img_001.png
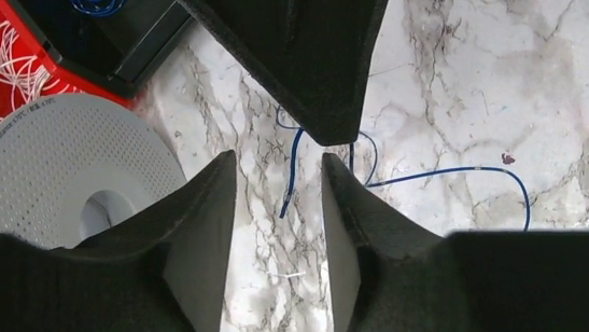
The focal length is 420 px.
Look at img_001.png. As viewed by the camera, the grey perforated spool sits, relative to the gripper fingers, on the left.
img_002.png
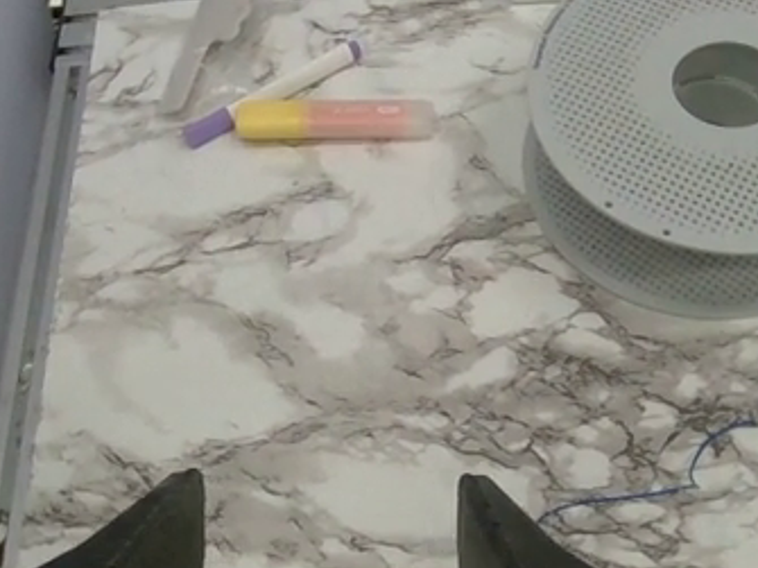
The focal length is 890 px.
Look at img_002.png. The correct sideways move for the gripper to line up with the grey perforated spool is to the right.
